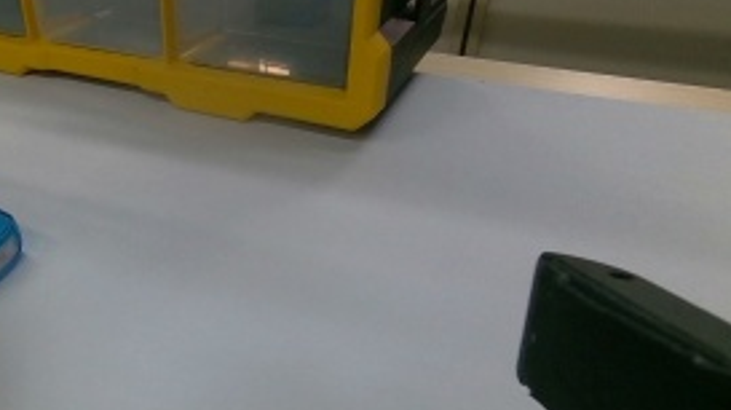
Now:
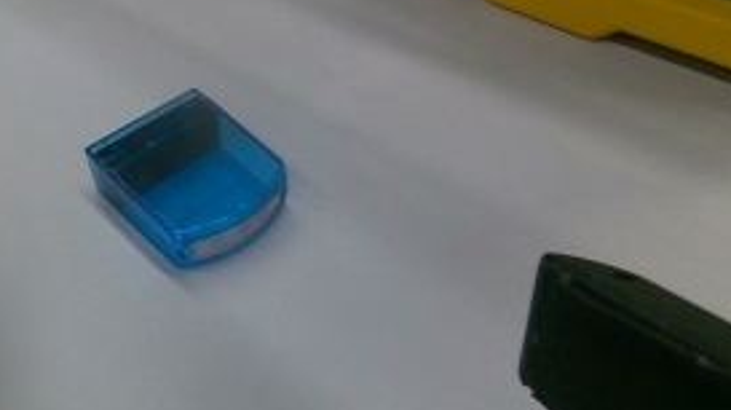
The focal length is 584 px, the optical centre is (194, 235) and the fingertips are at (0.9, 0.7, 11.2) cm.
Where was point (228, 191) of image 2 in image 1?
out of view
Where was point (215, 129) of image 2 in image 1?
out of view
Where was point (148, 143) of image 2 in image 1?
out of view
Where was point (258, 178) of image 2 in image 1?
out of view
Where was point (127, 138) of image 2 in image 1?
out of view
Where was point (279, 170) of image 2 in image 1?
[9, 222]
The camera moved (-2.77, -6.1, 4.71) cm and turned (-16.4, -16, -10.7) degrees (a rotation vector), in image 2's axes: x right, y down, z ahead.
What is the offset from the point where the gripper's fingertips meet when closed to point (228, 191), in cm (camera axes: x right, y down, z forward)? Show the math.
Match in image 1: out of view, so can't triangulate
Depth ≈ 19.2 cm
Right of the camera = (x - centre x) · depth / focal length = (228 - 194) · 19.2 / 584 = 1.1 cm
Down from the camera = (y - centre y) · depth / focal length = (191 - 235) · 19.2 / 584 = -1.4 cm
Offset = (right, down, depth) - fingertips = (1.1, -1.4, 19.2) - (0.9, 0.7, 11.2) = (0.2, -2.1, 8.0) cm
Would the fingertips close on that exact spot? no
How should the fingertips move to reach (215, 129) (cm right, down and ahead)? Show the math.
Match in image 1: out of view, so can't triangulate
Depth ≈ 20.9 cm
Right of the camera = (x - centre x) · depth / focal length = (215 - 194) · 20.9 / 584 = 0.8 cm
Down from the camera = (y - centre y) · depth / focal length = (129 - 235) · 20.9 / 584 = -3.8 cm
Offset = (right, down, depth) - fingertips = (0.8, -3.8, 20.9) - (0.9, 0.7, 11.2) = (-0.1, -4.5, 9.7) cm
Would the fingertips close on that exact spot? no
